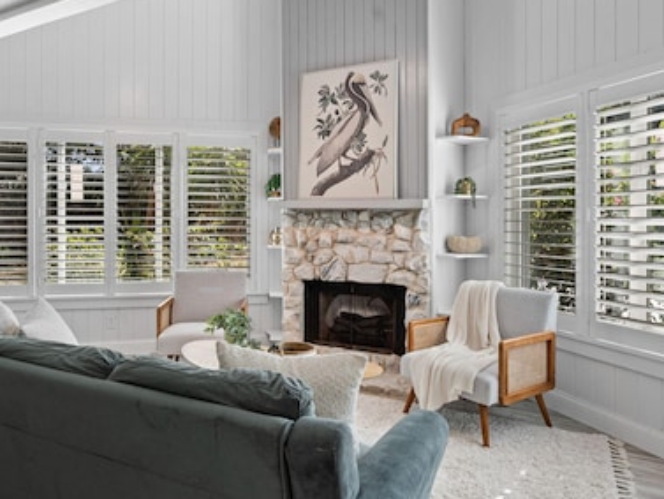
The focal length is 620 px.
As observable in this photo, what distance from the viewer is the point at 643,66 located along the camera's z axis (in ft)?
12.8

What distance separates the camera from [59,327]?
125 inches

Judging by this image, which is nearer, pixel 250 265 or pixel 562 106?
pixel 562 106

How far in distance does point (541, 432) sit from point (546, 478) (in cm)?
76

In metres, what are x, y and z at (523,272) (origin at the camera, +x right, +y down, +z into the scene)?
(1.44, 0.17, 4.96)

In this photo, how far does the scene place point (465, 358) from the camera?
4.09 meters

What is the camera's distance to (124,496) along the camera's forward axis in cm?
192

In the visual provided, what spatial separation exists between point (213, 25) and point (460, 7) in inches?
94.7

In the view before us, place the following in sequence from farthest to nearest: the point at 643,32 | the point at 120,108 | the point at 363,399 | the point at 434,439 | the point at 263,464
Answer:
the point at 120,108, the point at 363,399, the point at 643,32, the point at 434,439, the point at 263,464

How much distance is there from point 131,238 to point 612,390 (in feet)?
13.8

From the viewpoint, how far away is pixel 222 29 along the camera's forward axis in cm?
618

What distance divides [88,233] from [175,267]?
35.5 inches

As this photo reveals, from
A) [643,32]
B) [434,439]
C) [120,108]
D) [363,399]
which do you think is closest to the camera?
[434,439]

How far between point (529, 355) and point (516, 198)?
4.72 ft

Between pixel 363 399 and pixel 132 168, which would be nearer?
pixel 363 399

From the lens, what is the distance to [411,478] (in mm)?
1894

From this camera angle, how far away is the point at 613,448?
3949mm

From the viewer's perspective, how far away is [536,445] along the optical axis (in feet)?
12.8

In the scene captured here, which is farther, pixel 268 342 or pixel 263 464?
pixel 268 342

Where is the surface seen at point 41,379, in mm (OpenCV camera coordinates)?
(-1010, 454, 2044)

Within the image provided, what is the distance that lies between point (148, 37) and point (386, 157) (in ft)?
8.98

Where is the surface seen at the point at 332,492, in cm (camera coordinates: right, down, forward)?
(-1, 61, 157)

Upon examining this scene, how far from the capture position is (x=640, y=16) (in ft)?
12.9
